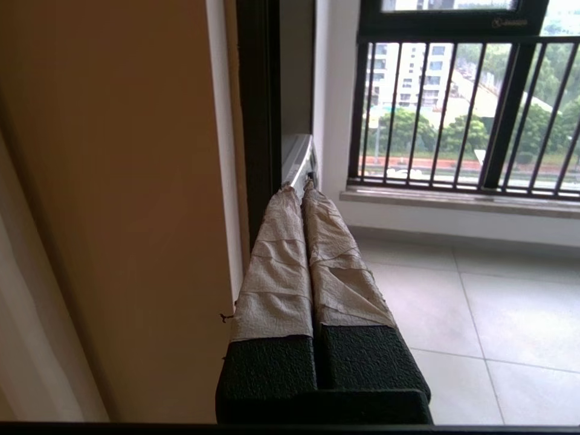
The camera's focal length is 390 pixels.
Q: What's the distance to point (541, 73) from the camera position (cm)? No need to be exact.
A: Depth: 192 cm.
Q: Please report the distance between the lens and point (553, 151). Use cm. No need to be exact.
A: Estimated at 207 cm.
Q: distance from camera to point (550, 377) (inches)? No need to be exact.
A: 60 in from the camera.
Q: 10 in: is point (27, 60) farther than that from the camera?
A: yep
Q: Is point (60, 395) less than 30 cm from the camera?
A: nope
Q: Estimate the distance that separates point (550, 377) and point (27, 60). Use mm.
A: About 1829 mm apart.
